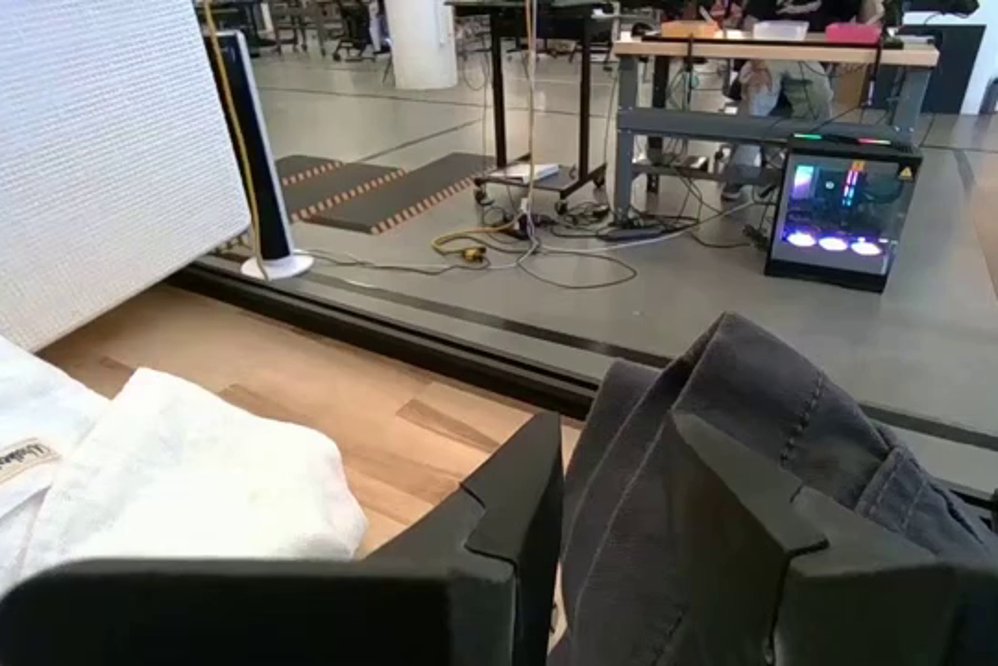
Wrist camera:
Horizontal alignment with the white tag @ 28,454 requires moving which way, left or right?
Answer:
Left.
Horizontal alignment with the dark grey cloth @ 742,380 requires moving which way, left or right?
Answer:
Right.
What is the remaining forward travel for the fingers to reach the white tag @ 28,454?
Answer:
About 0.066m.
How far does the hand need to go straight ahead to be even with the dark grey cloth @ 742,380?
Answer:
About 0.034m.
